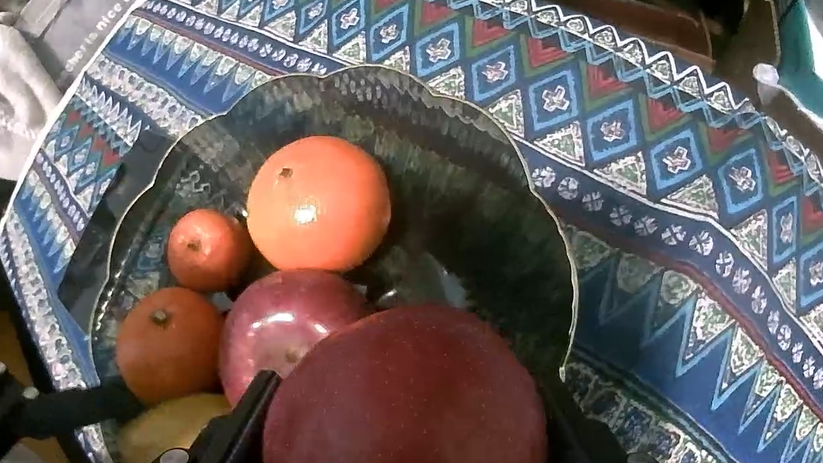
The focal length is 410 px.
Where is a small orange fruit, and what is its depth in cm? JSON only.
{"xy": [318, 200], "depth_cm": 16.0}
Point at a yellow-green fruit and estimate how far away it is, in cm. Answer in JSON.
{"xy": [175, 421], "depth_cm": 14.2}
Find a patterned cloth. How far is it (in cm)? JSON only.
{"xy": [755, 328], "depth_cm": 12.7}
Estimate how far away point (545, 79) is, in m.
0.188
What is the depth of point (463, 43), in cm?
20.4
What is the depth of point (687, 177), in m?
0.151
